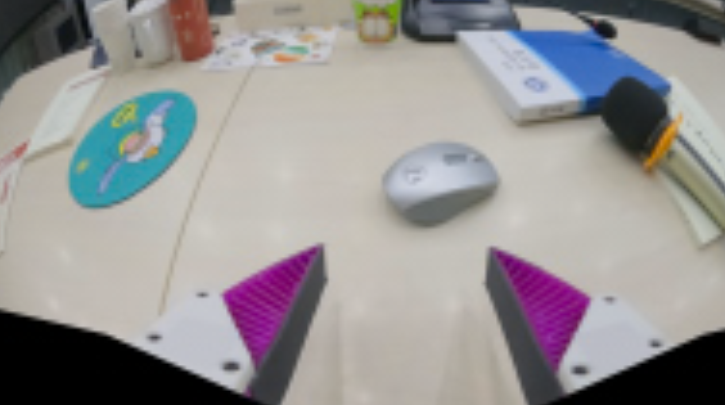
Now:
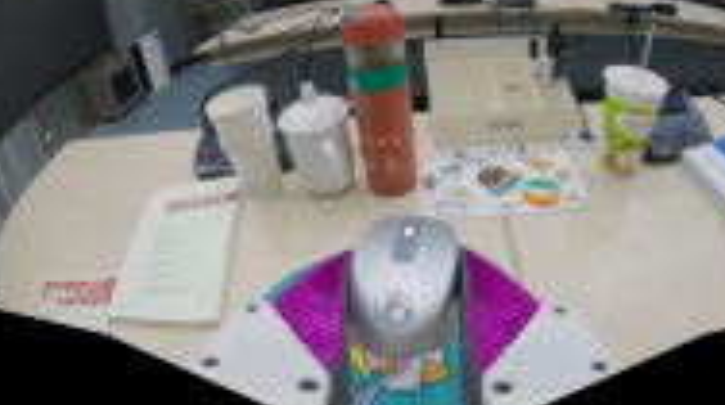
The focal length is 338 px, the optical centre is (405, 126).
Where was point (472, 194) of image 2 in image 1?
[240, 56]
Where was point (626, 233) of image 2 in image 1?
[345, 83]
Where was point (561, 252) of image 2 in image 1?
[276, 90]
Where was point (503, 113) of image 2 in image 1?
[285, 0]
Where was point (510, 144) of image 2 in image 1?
[294, 26]
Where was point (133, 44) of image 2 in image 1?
out of view
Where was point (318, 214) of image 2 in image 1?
[145, 75]
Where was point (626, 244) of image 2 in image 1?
[339, 90]
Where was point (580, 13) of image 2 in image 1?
out of view
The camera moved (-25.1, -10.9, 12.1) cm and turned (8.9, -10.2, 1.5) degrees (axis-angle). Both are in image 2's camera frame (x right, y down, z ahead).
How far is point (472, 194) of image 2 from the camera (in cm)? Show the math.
Same point in image 1: (240, 56)
Lens distortion: too large to triangulate
Estimated depth ≈ 40.4 cm
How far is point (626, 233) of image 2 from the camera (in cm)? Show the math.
Same point in image 1: (345, 83)
Lens distortion: too large to triangulate
Estimated depth ≈ 30.8 cm
